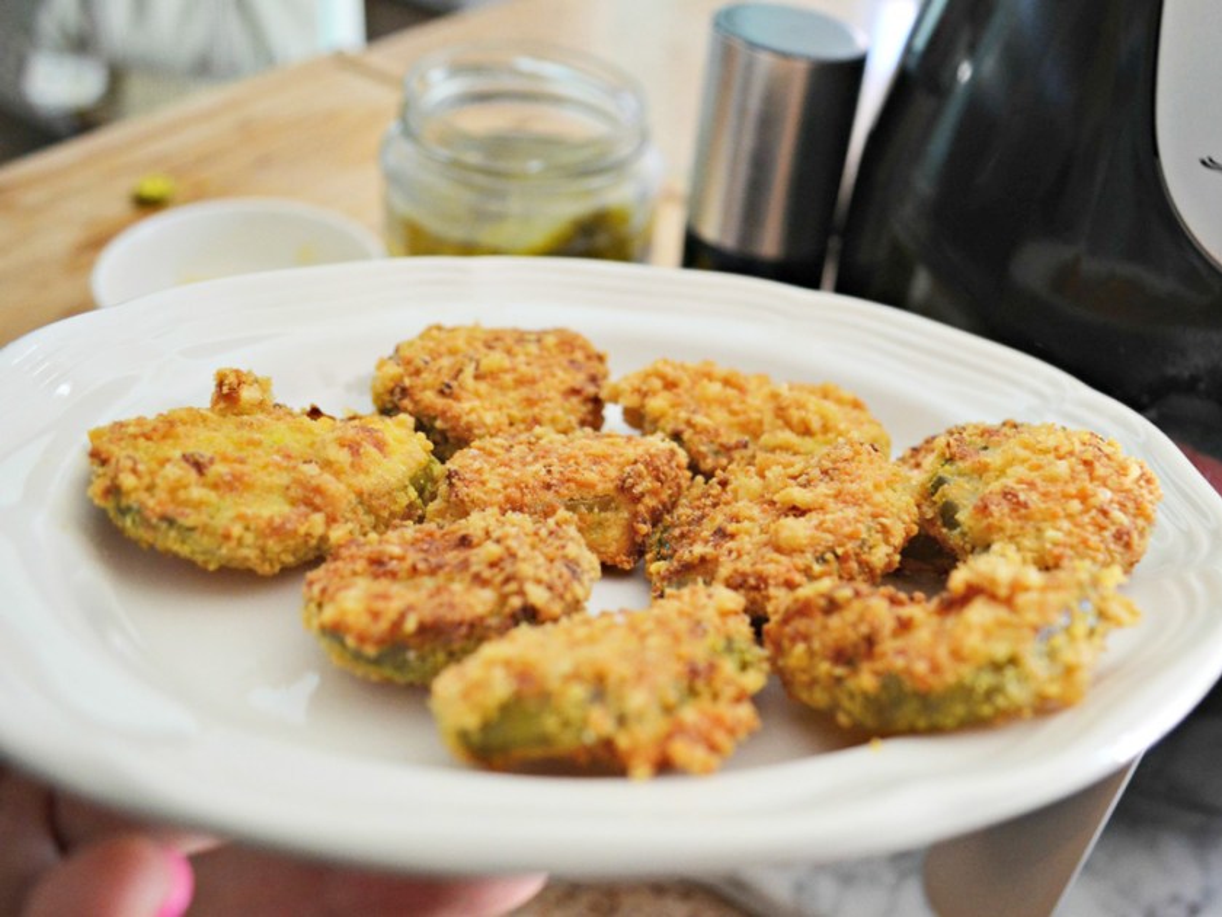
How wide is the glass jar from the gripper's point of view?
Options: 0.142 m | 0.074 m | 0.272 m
0.074 m
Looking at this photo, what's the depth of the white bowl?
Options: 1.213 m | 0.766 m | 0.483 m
0.483 m
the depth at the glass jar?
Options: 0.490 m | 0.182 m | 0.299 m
0.490 m
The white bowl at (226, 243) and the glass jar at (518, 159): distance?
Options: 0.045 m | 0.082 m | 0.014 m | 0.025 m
0.082 m
